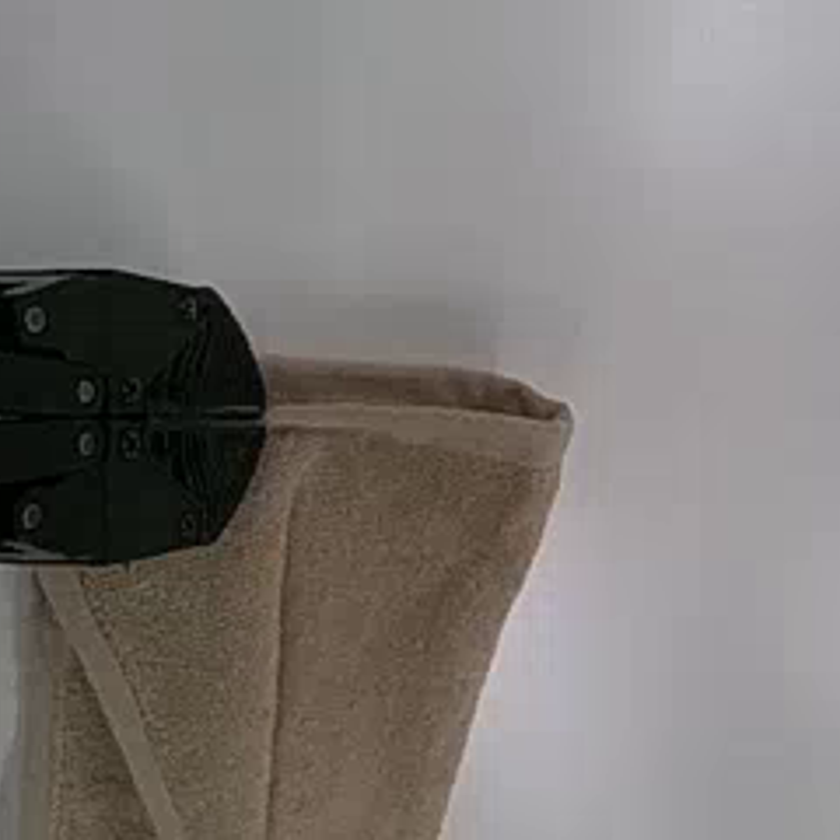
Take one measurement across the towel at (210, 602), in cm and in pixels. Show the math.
Real size ≈ 14.4 cm
Edge pixels: (34, 593), (502, 618)
Size in the image = sqrt((502 - 34)^2 + (618 - 593)^2) = 469 px
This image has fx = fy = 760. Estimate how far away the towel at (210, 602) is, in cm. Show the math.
Depth = focal length * real size / size in the image = 760 * 14.4 / 469 = 23.3 cm
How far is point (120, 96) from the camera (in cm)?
17.6
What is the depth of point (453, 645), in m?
0.267
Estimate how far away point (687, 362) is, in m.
0.296
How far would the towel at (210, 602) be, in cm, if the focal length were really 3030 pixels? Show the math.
Depth = focal length * real size / size in the image = 3030 * 14.4 / 469 = 93.0 cm
